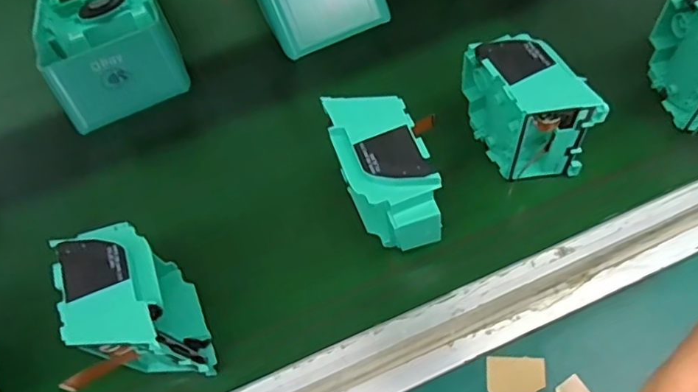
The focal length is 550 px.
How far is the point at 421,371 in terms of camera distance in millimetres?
290

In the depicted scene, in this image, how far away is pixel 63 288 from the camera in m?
0.27

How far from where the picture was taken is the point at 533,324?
0.29 m

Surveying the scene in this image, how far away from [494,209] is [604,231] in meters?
0.07

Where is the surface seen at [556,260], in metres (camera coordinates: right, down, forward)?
(0.119, 0.037, 0.306)

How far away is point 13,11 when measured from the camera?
462mm

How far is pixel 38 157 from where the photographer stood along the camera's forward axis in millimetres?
402

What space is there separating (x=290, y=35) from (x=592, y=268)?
24.2 centimetres

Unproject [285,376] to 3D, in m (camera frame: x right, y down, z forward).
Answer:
(-0.033, 0.097, 0.299)

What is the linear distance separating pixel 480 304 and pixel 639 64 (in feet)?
0.67

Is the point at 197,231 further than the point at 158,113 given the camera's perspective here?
No

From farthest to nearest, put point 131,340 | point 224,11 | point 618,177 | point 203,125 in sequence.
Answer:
point 224,11, point 203,125, point 618,177, point 131,340

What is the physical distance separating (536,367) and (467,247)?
8.1 cm

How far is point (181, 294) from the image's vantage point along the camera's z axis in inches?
12.74

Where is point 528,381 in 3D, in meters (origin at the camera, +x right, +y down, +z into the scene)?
(0.093, 0.096, 0.279)

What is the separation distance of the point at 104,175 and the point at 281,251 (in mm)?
136

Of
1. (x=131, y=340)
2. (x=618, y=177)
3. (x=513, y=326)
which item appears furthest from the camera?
(x=618, y=177)

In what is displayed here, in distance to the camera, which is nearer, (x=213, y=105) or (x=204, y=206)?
(x=204, y=206)

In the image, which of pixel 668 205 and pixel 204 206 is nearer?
pixel 668 205

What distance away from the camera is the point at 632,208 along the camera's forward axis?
321mm

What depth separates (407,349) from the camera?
297 mm

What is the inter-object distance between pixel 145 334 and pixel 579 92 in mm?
237

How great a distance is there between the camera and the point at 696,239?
299mm
